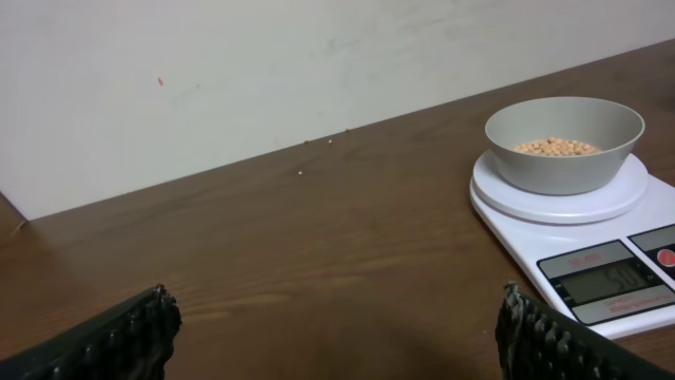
Question: if the hand moves 7 cm straight ahead, does it still fall short of the display @ (610, 280)
Answer: Yes.

Question: How much farther forward along the tool axis is the bowl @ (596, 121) than the fingertips (centimeters)? No need to be exact.
Answer: ~24 cm.

Question: lateral offset of the scale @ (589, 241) from the gripper fingers (centimeters)? No need to be exact.
Answer: Right: 19 cm.

Question: how far till the fingertips are even with the scale
[centimeters] No need to be exact.
Answer: ~15 cm.

Question: am i left of the bowl
Answer: Yes.

Question: Find the left/right offset of the display @ (610, 280) relative to the tips of the gripper. [centimeters] No need to be exact.
Answer: Right: 19 cm.

